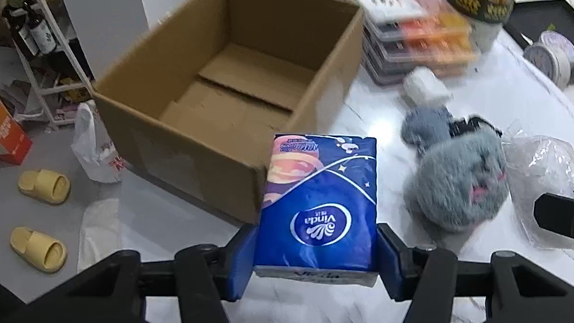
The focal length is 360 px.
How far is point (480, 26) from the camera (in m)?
0.429
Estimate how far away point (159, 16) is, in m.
1.083
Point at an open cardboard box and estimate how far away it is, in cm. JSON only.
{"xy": [224, 83], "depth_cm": 36.8}
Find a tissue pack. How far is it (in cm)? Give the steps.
Position in the image: (319, 205)
Edge pixels: (261, 205), (376, 212)
Size in the image = sqrt((376 - 261)**2 + (212 - 205)**2) = 115 px
True size ~ 4.9 cm
Distance = focal length * true size / size in the image = 360 * 4.9 / 115 = 15.3 cm
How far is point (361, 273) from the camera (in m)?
0.133
